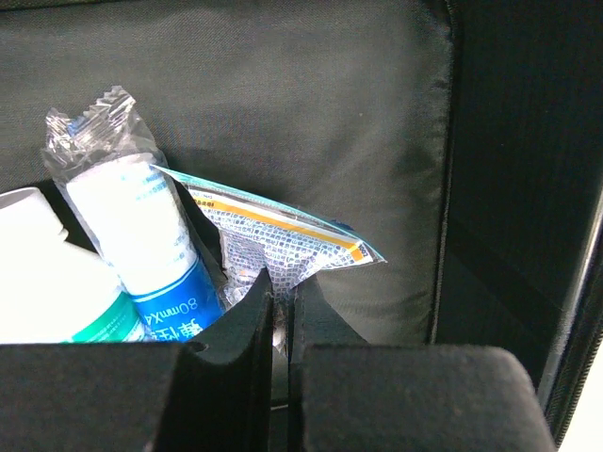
Prompt: Camera-to-wrapped bandage roll near (132, 226) range?
(1) 0.127 meters
(2) 0.226 meters
(3) 0.405 meters
(4) 0.071 meters
Response: (1)

Prompt: From this vantage point, how far off is the blue-printed plastic packet near (283, 234)?
(1) 0.129 meters
(2) 0.223 meters
(3) 0.075 meters
Response: (1)

Prompt: Can you see whether the white bottle near (42, 292) or the spot at pixel (480, 201) is farther from the camera?
(1) the spot at pixel (480, 201)
(2) the white bottle near (42, 292)
Response: (1)

Prompt: Distance of the wrapped bandage roll near (132, 226) relative to the spot at pixel (480, 201)?
(1) 0.031 meters
(2) 0.130 meters
(3) 0.015 meters
(4) 0.064 meters
Response: (2)

Prompt: How far are the blue-printed plastic packet near (283, 234) and the white bottle near (42, 292) from each other?
(1) 0.045 meters
(2) 0.083 meters
Response: (2)

Prompt: I need to know: is the spot at pixel (264, 34) over 0.08 meters from the camera?
(1) No
(2) Yes
Response: (2)

Prompt: How far into the scene is the spot at pixel (71, 266), counting from the camera?
(1) 0.068 meters
(2) 0.037 meters
(3) 0.238 meters
(4) 0.128 meters
Response: (4)

Prompt: From this vantage point, how far off is the spot at pixel (92, 255)?
(1) 0.136 meters
(2) 0.040 meters
(3) 0.073 meters
(4) 0.252 meters
Response: (1)

